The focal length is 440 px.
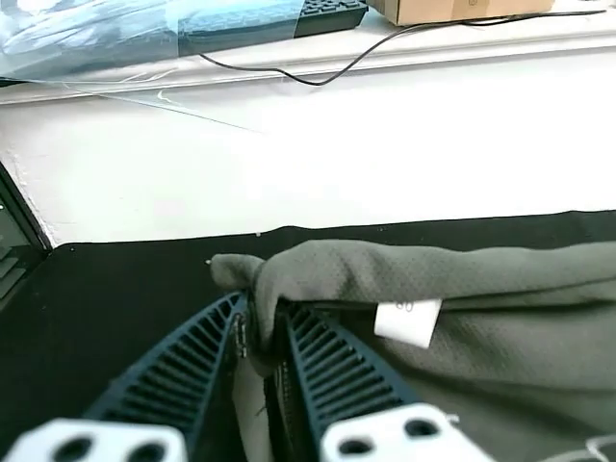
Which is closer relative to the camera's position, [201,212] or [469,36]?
[469,36]

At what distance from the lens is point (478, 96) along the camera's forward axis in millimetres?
529

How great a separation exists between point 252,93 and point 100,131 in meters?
0.211

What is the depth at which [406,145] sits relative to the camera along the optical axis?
0.574 metres

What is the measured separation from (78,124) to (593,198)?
0.695m

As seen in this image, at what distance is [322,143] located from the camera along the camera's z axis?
0.577 m

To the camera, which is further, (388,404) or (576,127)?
(576,127)

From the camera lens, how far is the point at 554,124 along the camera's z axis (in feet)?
1.805

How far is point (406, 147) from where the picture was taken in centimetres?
57.6

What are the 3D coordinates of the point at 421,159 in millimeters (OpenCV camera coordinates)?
(165, -88, 586)

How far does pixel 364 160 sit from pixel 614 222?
0.978 ft

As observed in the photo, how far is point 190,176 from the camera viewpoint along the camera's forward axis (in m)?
0.618

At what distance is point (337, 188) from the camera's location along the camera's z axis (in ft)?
2.044

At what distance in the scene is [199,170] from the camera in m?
0.611

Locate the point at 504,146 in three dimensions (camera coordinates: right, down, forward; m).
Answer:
(0.268, -0.102, 0.570)

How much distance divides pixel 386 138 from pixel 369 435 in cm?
52.7

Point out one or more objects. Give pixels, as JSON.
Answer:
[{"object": "black cable", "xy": [319, 83]}, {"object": "olive-grey shirt", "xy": [462, 279]}, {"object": "keyboard", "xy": [290, 19]}, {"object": "small white tag", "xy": [406, 320]}]
